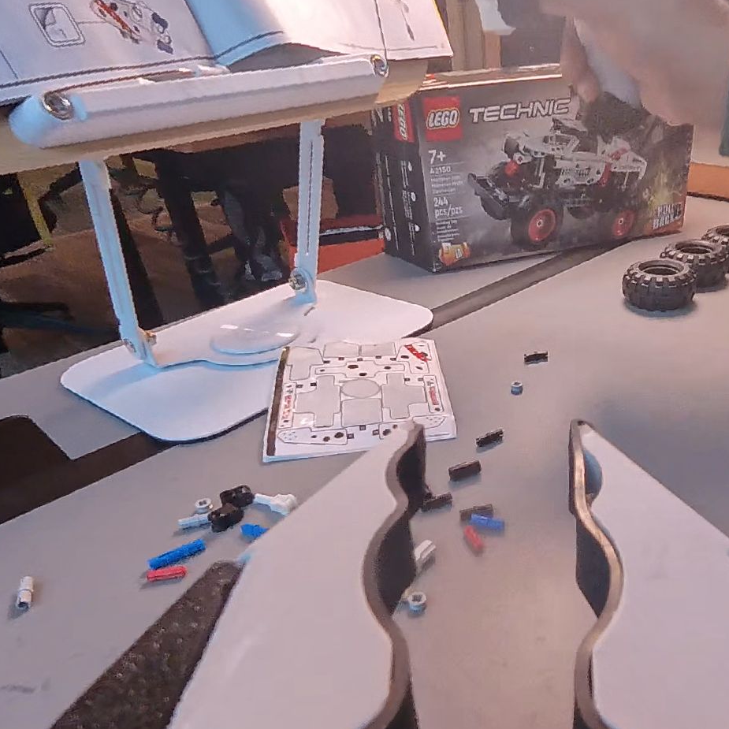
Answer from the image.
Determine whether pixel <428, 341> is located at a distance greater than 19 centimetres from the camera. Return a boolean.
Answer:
True
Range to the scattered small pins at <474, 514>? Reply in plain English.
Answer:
Judging by eye, the scattered small pins at <474, 514> are 28.6 centimetres from the camera.
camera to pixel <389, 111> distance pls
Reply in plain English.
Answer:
Pixel <389, 111> sits 59.1 centimetres from the camera.
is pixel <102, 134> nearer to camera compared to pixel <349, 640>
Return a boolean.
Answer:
False
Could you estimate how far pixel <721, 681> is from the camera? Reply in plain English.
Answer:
In this image, the depth of pixel <721, 681> is roughly 6.3 centimetres.
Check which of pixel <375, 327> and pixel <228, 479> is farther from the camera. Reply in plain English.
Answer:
Given pixel <375, 327> and pixel <228, 479>, the farther one from the lens is pixel <375, 327>.
